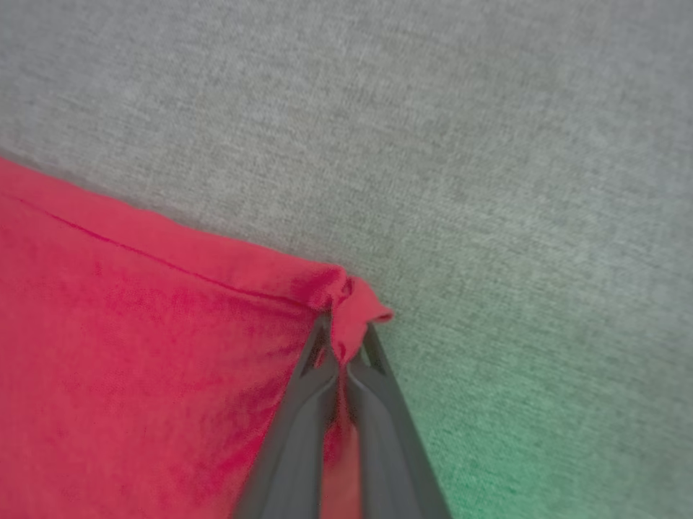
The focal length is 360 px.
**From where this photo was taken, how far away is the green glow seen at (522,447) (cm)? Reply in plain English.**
The green glow seen at (522,447) sits 9.5 centimeters from the camera.

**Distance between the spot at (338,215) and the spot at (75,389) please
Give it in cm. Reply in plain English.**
As the crow flies, the spot at (338,215) to the spot at (75,389) is 8.4 centimeters.

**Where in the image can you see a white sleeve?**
I can't see the white sleeve here.

